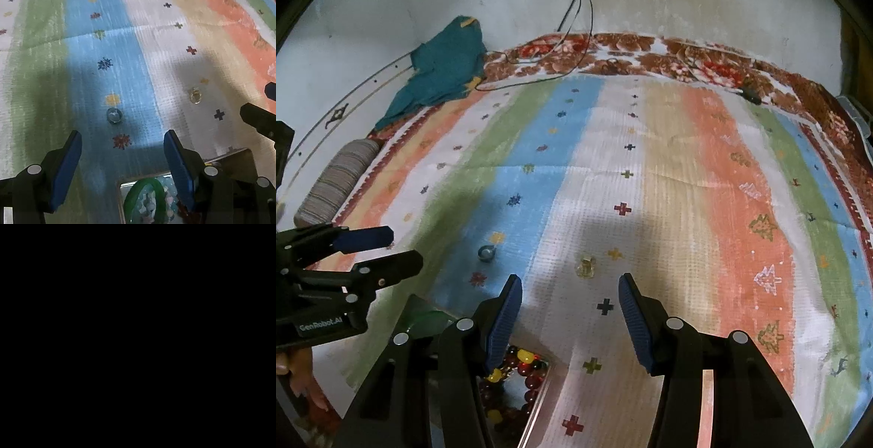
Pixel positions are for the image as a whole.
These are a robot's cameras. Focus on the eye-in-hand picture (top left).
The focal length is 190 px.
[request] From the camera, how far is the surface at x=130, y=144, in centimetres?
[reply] Approx. 22.5cm.
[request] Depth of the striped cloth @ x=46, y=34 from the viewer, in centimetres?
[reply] Approx. 27.1cm.
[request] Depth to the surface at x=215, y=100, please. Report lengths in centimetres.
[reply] Approx. 25.9cm.
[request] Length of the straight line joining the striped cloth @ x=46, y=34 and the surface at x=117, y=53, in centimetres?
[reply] Approx. 13.3cm.
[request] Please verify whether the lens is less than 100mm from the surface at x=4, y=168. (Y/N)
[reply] N.
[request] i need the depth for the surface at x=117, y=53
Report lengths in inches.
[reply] Approx. 10.7in.
